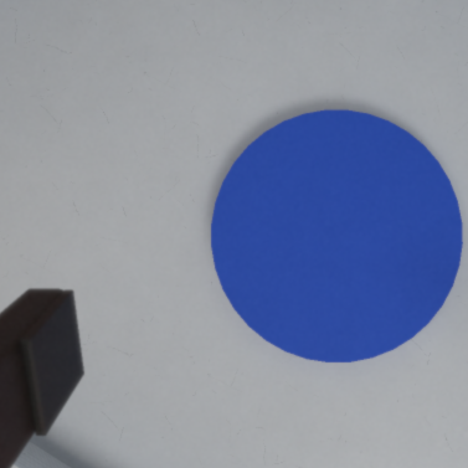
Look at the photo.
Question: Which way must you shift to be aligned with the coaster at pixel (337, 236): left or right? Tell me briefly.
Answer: Right!

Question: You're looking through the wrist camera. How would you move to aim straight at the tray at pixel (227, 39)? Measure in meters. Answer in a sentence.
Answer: Correction is 0.029 m to the left and 0.039 m up.

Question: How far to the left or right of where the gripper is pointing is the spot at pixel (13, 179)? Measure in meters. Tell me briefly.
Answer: Around 0.104 m to the left.

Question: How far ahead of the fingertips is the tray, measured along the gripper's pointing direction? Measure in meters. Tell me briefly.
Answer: About 0.137 m along the axis.

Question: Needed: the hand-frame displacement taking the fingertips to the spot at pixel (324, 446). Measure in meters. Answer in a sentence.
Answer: Move 0.006 m to the right, 0.096 m down and 0.083 m forward.

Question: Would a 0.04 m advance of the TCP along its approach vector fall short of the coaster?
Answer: Yes

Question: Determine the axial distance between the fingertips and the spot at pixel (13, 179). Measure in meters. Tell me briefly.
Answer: Still 0.115 m.

